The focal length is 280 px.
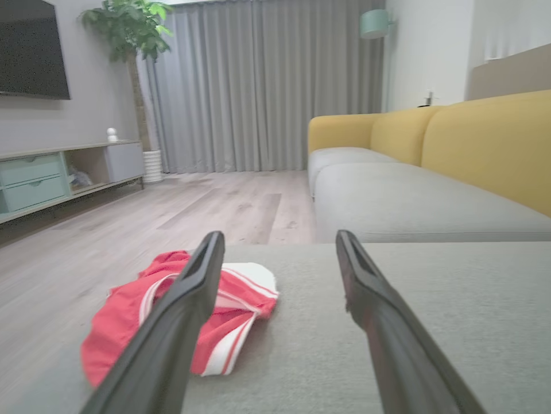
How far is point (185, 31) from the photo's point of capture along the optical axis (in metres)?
3.488

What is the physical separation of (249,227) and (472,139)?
3.912 feet

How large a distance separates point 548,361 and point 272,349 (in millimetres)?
244

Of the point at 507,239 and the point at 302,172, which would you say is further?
the point at 302,172

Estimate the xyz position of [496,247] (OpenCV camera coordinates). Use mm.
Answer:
(369, 67, 450)

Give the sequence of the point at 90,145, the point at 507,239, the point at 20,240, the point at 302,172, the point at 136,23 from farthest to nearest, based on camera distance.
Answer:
1. the point at 302,172
2. the point at 136,23
3. the point at 90,145
4. the point at 20,240
5. the point at 507,239

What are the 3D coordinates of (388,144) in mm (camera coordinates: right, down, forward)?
(876, -484, 2182)

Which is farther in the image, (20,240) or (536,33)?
(20,240)

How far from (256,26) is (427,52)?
209.9cm

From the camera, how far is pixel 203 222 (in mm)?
1825

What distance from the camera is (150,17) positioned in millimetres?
2798

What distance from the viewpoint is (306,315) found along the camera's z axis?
304mm

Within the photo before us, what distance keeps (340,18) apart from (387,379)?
13.303ft

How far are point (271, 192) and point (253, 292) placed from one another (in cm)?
225.5

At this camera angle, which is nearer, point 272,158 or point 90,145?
point 90,145

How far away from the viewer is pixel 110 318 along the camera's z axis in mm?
264

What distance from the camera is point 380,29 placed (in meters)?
2.853

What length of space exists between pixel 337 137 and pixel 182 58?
7.363 feet

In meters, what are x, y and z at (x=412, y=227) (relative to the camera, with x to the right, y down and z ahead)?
(0.327, 0.050, 0.660)

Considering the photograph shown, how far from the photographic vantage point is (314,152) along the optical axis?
8.830 ft

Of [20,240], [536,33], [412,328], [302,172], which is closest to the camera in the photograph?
[412,328]

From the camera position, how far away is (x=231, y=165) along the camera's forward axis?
12.671ft

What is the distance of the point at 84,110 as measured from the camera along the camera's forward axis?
8.468 feet
